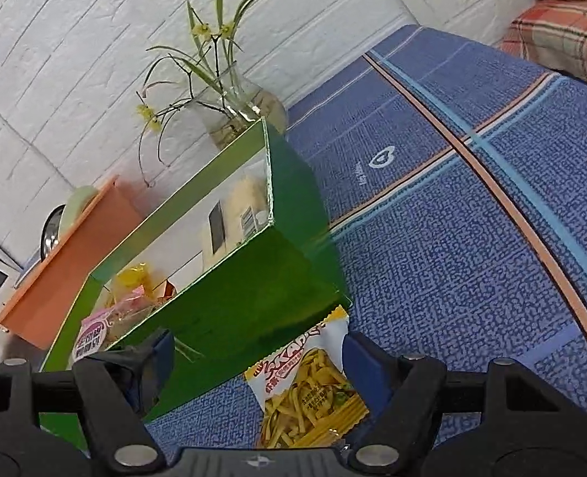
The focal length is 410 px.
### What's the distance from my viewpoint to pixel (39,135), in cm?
about 63.8 centimetres

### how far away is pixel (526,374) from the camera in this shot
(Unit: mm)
about 79 millimetres

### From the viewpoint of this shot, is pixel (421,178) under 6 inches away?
no

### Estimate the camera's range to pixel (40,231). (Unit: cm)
about 75.8 centimetres

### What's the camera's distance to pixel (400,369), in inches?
about 3.7 inches

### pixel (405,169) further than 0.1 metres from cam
yes

